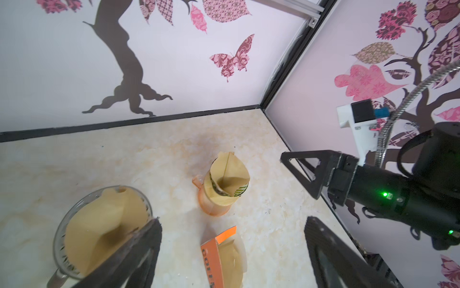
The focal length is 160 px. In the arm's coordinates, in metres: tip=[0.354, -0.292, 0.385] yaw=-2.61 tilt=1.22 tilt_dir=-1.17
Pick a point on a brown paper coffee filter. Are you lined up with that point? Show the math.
Brown paper coffee filter: at (103, 225)
Where the gripper would land if lowered straight down: (174, 276)
Offset right in the image ≈ -0.132 m
Offset up in the image ≈ 0.048 m
Image right, in the arm's axes = (cos(yaw), sin(yaw)) = (cos(-2.61), sin(-2.61)) = (-0.862, -0.507)
Image up, in the arm's axes = (-sin(yaw), cos(yaw)) = (0.507, -0.862)
Move = offset right · image right + offset up · image up = -0.132 · (-0.862, -0.507) + 0.048 · (0.507, -0.862) = (0.138, 0.026) m
Target = tip + move = (0.354, -0.292) + (0.138, 0.026) = (0.492, -0.266) m
Distance to move = √(0.138² + 0.026²) = 0.140 m
Lined up (within 0.02 m)? 0.140 ≥ 0.02, so no
